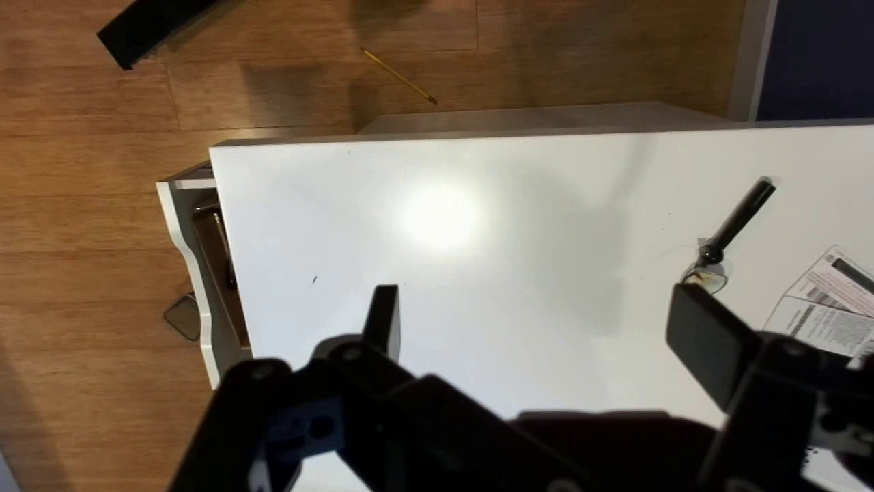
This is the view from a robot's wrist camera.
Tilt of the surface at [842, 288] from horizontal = 2 deg
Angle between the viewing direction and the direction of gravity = 22 deg
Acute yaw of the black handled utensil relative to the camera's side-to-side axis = 60 deg
